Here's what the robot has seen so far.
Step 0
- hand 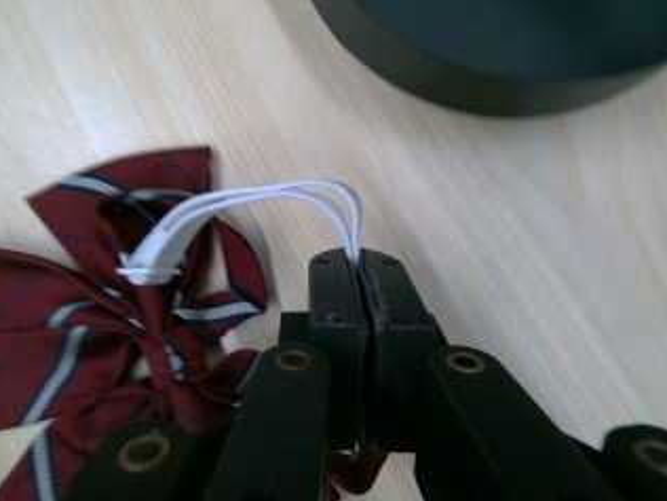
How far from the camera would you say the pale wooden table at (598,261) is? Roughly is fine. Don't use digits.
six inches

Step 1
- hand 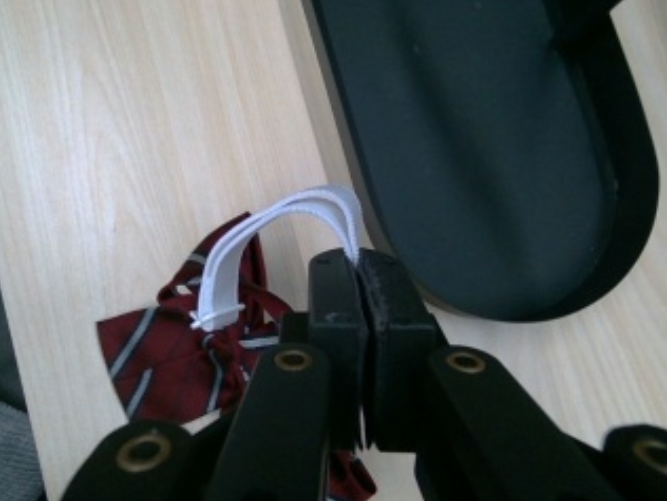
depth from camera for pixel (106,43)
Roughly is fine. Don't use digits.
ten inches

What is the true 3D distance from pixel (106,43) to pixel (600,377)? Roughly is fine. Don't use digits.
thirteen inches

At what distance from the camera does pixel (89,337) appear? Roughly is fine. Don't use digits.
nine inches

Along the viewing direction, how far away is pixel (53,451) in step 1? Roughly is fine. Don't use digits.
nine inches

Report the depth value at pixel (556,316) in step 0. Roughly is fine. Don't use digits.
six inches

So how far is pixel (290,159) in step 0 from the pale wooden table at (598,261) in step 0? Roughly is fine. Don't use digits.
four inches

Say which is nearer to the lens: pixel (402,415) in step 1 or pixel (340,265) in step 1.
pixel (402,415) in step 1

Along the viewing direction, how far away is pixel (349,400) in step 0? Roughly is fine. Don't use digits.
three inches

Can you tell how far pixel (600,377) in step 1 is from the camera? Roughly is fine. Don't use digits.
ten inches

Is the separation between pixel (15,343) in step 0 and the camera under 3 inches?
no

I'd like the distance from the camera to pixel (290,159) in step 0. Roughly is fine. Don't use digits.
six inches

